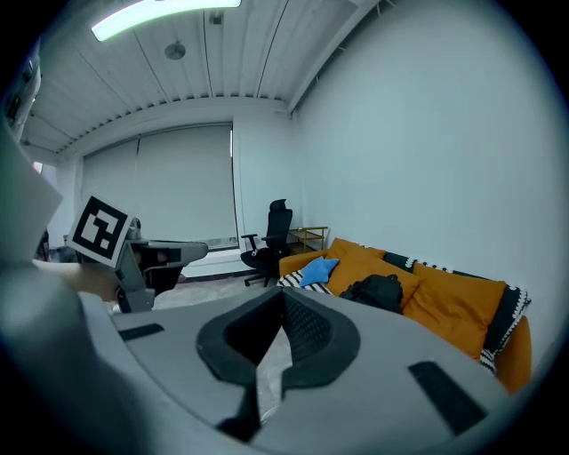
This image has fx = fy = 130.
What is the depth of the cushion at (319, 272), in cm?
104.5
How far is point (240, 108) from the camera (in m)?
1.653
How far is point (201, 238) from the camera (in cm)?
192.9
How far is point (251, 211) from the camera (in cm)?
195.1
